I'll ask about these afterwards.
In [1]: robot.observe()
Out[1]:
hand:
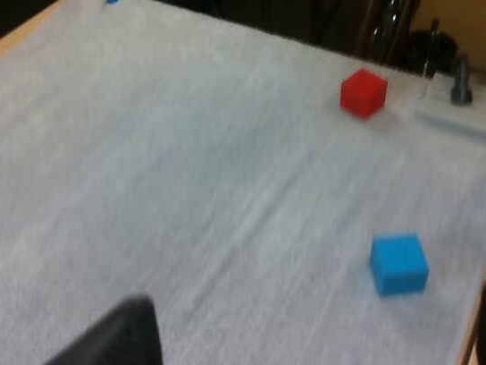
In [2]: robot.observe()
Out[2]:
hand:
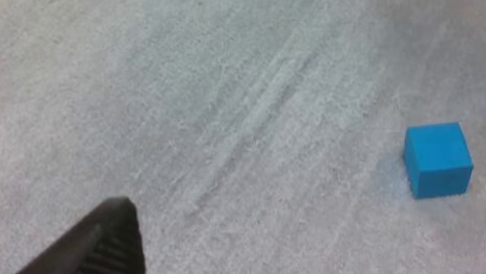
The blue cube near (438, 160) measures 4.7 cm across.
